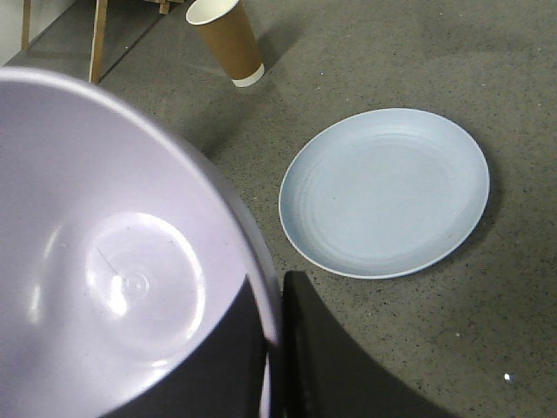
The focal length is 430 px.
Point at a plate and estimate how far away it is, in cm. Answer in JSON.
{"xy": [384, 193], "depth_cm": 47.0}
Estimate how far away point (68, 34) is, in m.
1.144
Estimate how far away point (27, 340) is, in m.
0.155
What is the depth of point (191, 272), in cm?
15.3
